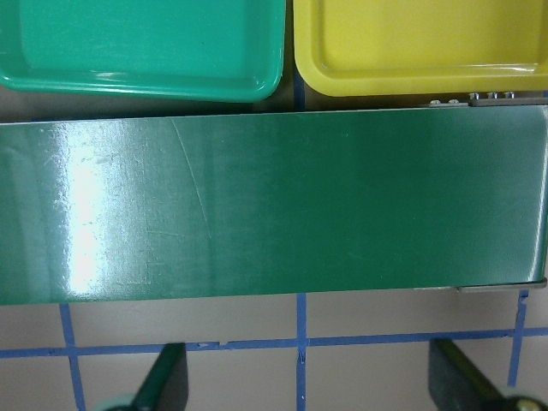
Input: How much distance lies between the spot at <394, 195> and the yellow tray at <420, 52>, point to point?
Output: 0.14 metres
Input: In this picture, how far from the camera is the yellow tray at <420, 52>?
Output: 0.36 metres
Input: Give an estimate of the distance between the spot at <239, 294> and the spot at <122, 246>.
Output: 0.10 metres
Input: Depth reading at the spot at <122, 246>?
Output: 0.33 metres
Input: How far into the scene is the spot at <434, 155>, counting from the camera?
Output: 0.32 metres
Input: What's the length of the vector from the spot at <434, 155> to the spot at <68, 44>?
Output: 0.33 metres
